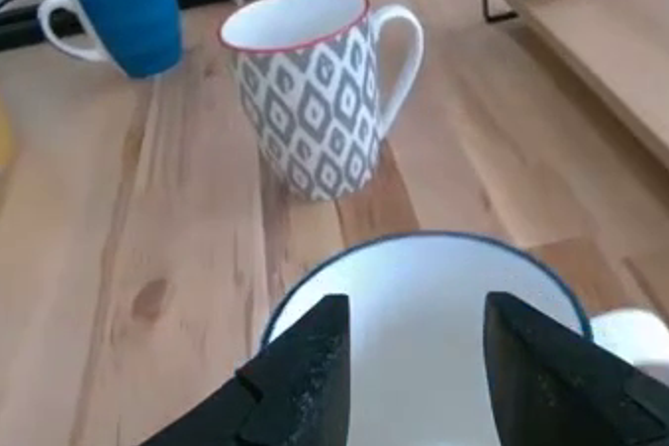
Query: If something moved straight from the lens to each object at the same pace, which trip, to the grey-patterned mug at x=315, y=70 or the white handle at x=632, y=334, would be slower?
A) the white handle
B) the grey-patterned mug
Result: B)
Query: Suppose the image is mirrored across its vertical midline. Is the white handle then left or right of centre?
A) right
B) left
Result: B)
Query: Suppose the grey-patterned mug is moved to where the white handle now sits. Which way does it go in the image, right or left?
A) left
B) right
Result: B)
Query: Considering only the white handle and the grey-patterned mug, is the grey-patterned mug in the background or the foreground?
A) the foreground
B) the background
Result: B)
